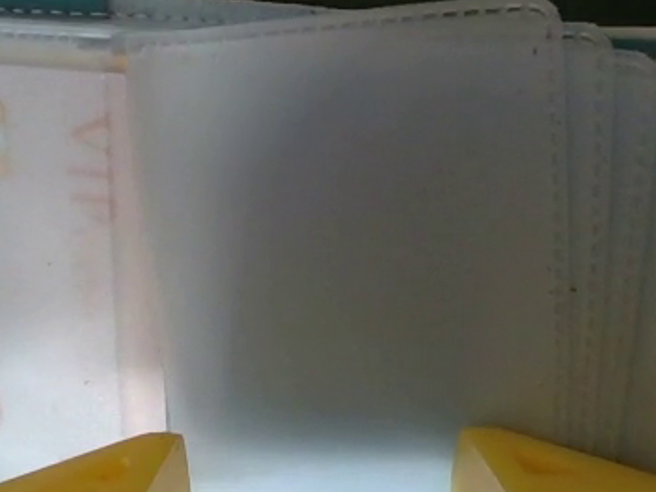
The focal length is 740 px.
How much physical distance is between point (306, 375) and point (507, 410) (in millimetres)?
25

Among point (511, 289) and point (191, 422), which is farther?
point (191, 422)

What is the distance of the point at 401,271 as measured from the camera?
0.087m

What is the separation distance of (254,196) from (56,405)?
0.173ft

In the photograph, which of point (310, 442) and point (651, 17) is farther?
point (310, 442)

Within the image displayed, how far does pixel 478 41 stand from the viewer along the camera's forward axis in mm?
75

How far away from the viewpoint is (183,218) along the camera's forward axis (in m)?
0.093

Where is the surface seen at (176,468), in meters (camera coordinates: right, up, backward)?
(-0.018, -0.026, -0.088)

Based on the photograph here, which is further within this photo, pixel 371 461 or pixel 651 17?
pixel 371 461

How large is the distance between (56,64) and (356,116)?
4.2 cm

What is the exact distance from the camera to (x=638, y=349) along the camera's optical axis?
0.082 m

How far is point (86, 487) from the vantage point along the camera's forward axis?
2.97 inches

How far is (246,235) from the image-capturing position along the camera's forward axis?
9.1 centimetres

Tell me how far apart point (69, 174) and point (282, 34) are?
3.8 cm

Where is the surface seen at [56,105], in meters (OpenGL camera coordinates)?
(-0.036, 0.019, -0.097)

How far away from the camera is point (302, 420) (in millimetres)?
98

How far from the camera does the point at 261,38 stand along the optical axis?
0.271ft

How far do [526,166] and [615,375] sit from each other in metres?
0.026

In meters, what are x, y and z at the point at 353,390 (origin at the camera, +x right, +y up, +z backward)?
(0.003, -0.018, -0.094)

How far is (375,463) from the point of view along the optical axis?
98 mm

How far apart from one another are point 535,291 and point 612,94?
2.3cm
